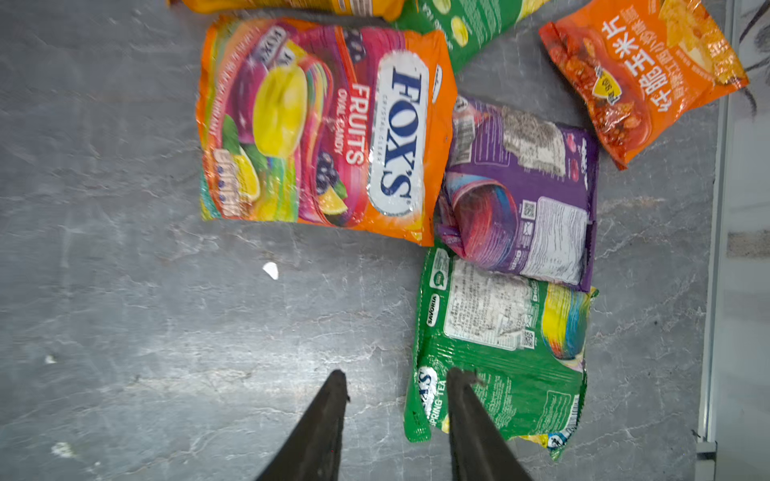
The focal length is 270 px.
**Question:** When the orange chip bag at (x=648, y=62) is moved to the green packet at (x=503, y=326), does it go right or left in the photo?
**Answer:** left

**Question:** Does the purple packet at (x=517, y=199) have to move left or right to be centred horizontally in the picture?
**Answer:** left

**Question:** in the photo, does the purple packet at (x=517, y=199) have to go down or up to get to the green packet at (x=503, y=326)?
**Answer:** down

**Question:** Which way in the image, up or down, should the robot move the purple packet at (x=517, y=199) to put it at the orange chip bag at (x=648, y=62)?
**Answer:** up

